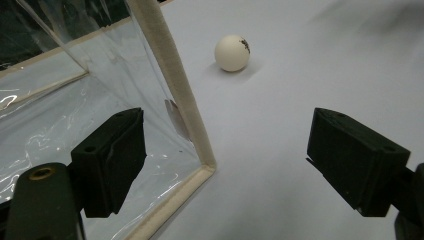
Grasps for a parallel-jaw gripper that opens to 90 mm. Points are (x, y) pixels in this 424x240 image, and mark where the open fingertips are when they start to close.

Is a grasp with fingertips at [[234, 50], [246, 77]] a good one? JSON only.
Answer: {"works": true}

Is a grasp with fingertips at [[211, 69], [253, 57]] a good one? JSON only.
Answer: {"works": true}

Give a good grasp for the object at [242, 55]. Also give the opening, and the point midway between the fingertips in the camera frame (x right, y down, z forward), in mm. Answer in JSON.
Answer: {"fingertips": [[202, 66], [265, 59]], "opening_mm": 72, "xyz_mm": [24, -65, 248]}

